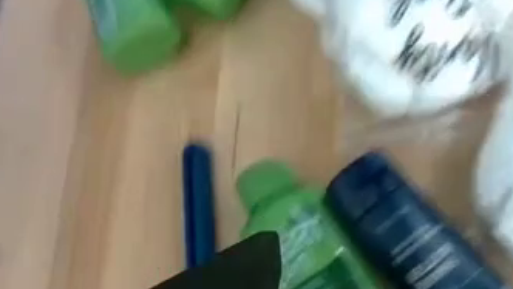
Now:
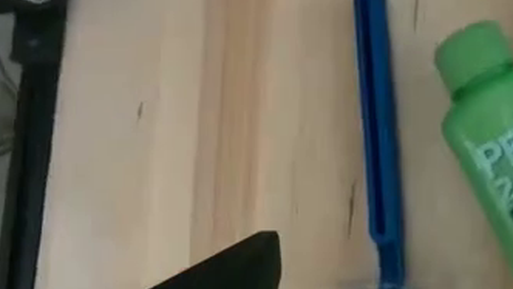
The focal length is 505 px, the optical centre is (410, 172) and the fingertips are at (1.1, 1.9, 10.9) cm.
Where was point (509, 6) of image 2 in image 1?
[303, 147]
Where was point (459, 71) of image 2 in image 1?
[253, 193]
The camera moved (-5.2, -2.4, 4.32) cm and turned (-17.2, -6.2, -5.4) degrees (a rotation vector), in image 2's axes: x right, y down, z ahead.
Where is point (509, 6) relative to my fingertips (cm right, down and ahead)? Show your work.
In image 1: (303, 147)
Lens distortion: small
Without the rotation = (303, 147) rotated by (17.2, 6.2, 5.4) degrees = (365, -18)
Disparity in x = 365 - 509 = -144 px
Pixels from centre = 365 - 410 = -45 px
Depth = (focal length * move right - pixels from centre * move ahead) / disparity = (505 * (-5.2) - (-45) * 4.32) / (-144) = (-2626 - (-194.4)) / (-144) = -2431.6 / (-144) = 16.9 cm
Right of the camera = (x - centre x) * depth / focal length = (509 - 410) * 16.9 / 505 = 3.3 cm
Down from the camera = (y - centre y) * depth / focal length = (6 - 172) * 16.9 / 505 = -5.6 cm
From the fingertips = (right, down, depth) - fingertips = (3.3, -5.6, 16.9) - (1.1, 1.9, 10.9) = (2.2, -7.5, 6.0) cm
Is that point where the fingertips would close? no
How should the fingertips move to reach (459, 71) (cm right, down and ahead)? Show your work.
In image 1: (253, 193)
Lens distortion: small
Without the rotation = (253, 193) rotated by (17.2, 6.2, 5.4) degrees = (313, 27)
Disparity in x = 313 - 459 = -146 px
Pixels from centre = 313 - 410 = -97 px
Depth = (focal length * move right - pixels from centre * move ahead) / disparity = (505 * (-5.2) - (-97) * 4.32) / (-146) = (-2626 - (-419.04)) / (-146) = -2206.96 / (-146) = 15.1 cm
Right of the camera = (x - centre x) * depth / focal length = (459 - 410) * 15.1 / 505 = 1.5 cm
Down from the camera = (y - centre y) * depth / focal length = (71 - 172) * 15.1 / 505 = -3.0 cm
From the fingertips = (right, down, depth) - fingertips = (1.5, -3.0, 15.1) - (1.1, 1.9, 10.9) = (0.4, -4.9, 4.2) cm
Is that point where the fingertips would close? no
